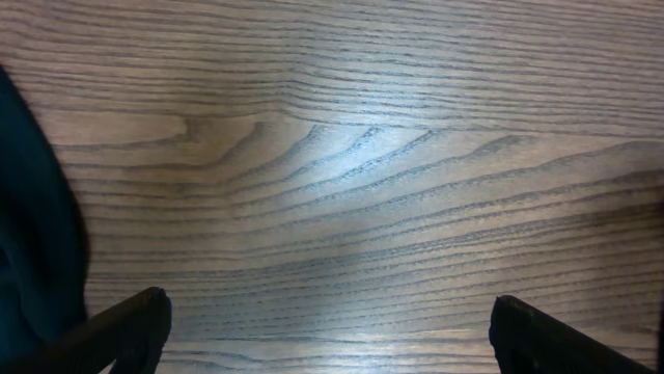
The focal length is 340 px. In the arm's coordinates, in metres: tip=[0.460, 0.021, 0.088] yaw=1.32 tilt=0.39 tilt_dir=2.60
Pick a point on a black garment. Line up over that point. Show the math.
Black garment: at (43, 245)
Where the gripper would land: (311, 234)
Gap right in the picture ~ -0.123 m
Gap up in the picture ~ 0.001 m
Picture right, in the arm's axes = (cos(yaw), sin(yaw)) = (cos(1.32), sin(1.32)) = (0.248, 0.969)
Picture up, in the arm's axes = (-sin(yaw), cos(yaw)) = (-0.969, 0.248)
Move = gap right * picture right + gap up * picture up = -0.123 * (0.248, 0.969) + 0.001 * (-0.969, 0.248) = (-0.031, -0.119) m
Target = tip + move = (0.460, 0.021) + (-0.031, -0.119) = (0.429, -0.098) m
Length of the move = sqrt((-0.031)**2 + (-0.119)**2) = 0.123 m
Lined up already (within 0.02 m)? 0.123 >= 0.02, so no
